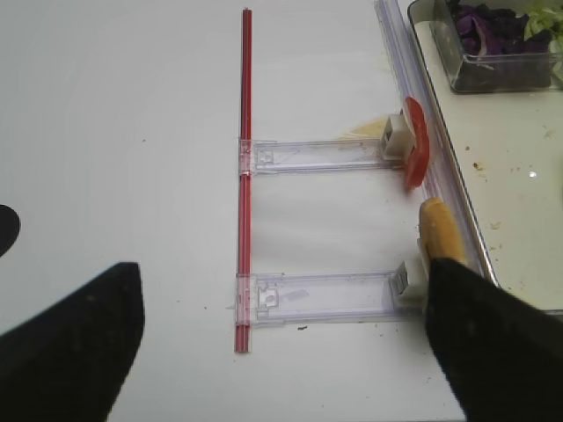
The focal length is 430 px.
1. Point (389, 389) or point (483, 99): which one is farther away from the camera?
Point (483, 99).
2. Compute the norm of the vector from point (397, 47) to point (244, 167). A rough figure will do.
233 mm.
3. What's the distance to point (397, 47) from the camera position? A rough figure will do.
488 mm.
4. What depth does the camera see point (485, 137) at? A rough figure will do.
412 mm.
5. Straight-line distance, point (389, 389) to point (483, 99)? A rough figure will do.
299 mm.
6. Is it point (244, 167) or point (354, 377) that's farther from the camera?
Point (244, 167).
